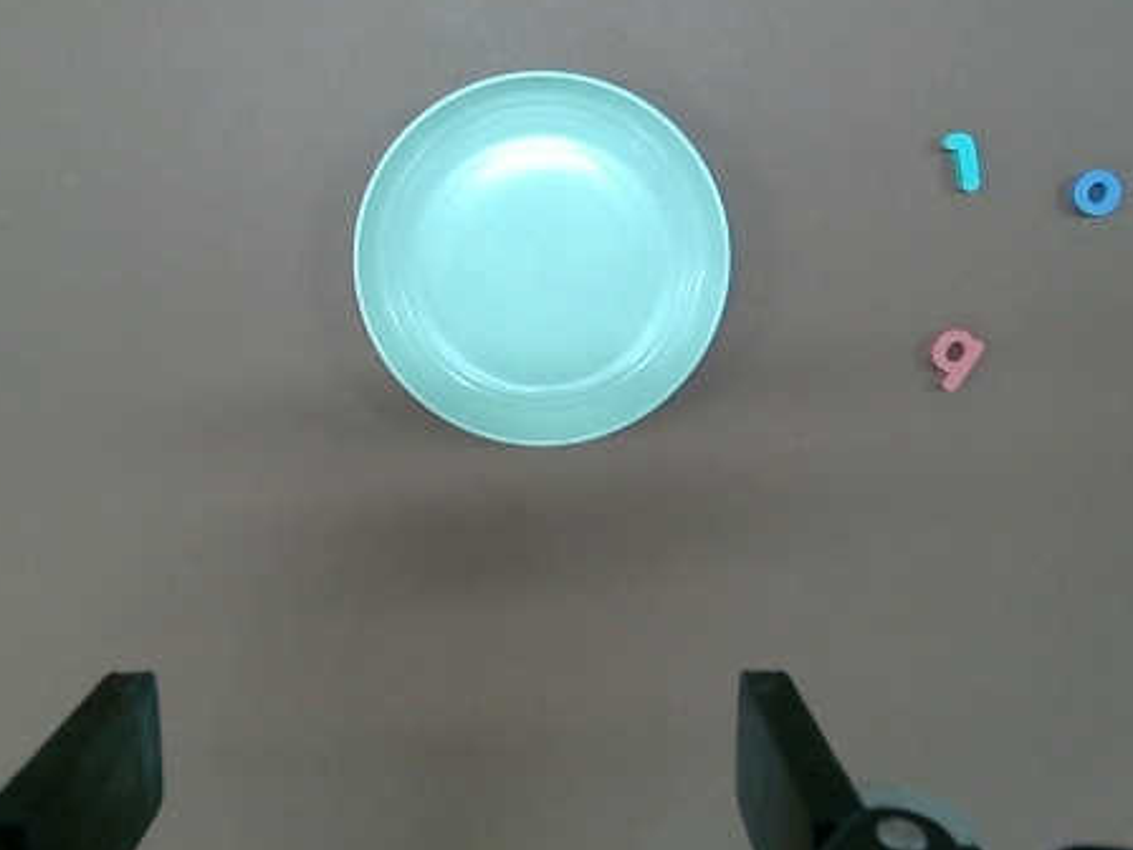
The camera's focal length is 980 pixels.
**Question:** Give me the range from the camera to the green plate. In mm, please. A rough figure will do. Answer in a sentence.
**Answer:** The depth of the green plate is 535 mm.

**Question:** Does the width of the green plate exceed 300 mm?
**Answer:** no

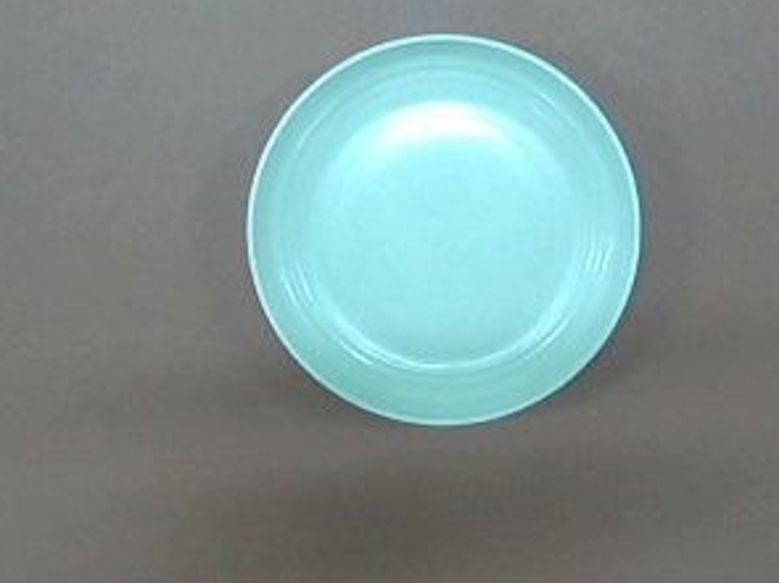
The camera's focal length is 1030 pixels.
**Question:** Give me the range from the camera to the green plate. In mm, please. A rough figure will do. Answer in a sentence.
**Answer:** The depth of the green plate is 535 mm.

